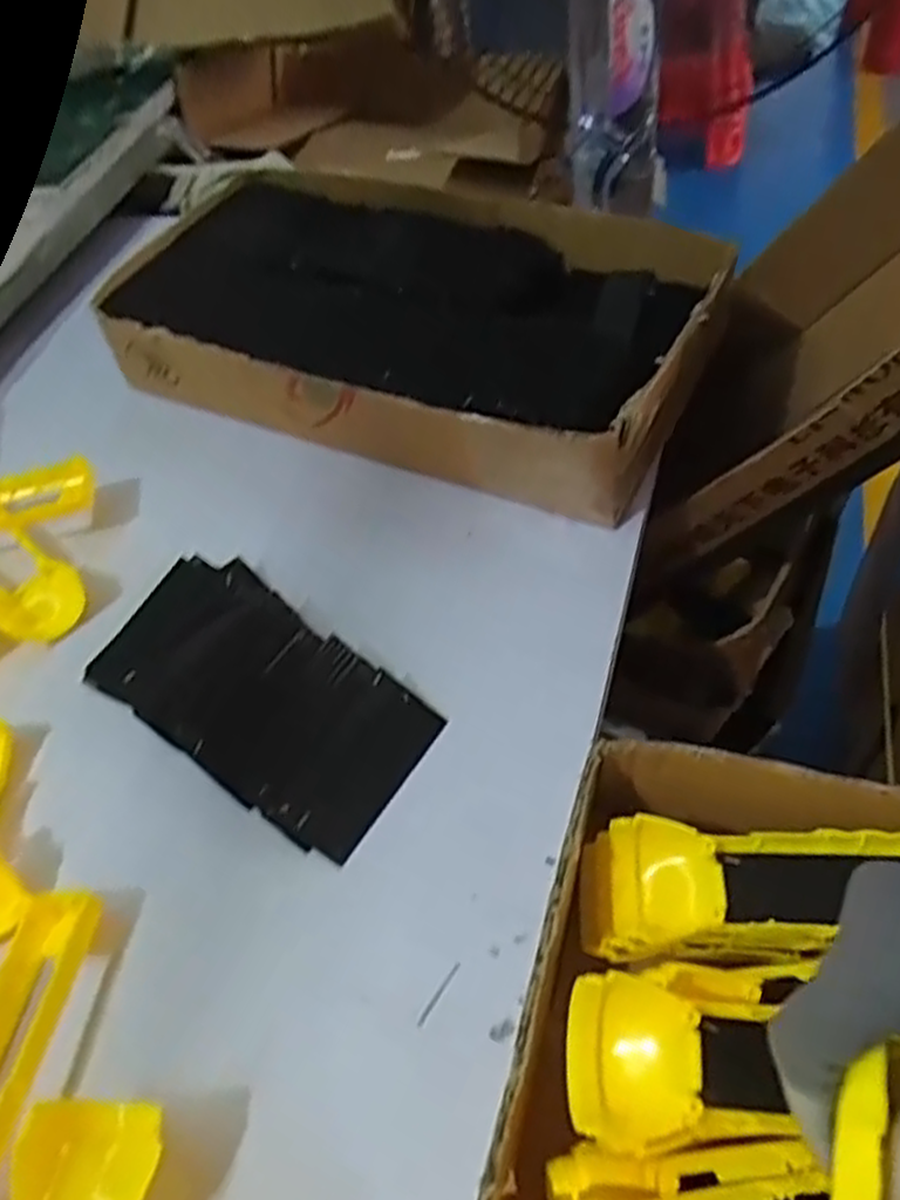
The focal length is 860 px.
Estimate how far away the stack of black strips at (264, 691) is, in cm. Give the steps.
Endpoints: (140, 605), (392, 799)
Actual span ~ 17.1 cm
Span in the image = sqrt((392 - 140)**2 + (799 - 605)**2) = 318 px
Distance = focal length * actual span / span in the image = 860 * 17.1 / 318 = 46.2 cm
